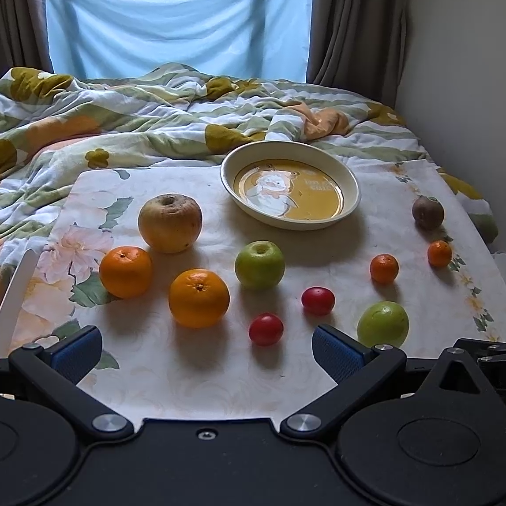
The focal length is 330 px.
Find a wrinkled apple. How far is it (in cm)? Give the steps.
Location: (170, 223)
Opposite edges: (137, 223), (202, 223)
Apparent span = 202 - 137 = 65 px
Physical span ≈ 7.1 cm
Depth = focal length * physical span / apparent span = 330 * 7.1 / 65 = 36.0 cm
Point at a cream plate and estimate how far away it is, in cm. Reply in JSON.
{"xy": [352, 185], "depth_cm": 43.6}
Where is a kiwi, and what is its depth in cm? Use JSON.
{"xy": [427, 212], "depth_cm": 39.4}
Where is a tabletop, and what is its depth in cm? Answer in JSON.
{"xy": [206, 369], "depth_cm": 29.1}
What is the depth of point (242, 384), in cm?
28.0
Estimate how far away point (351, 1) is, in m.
1.020
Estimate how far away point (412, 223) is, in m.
0.423
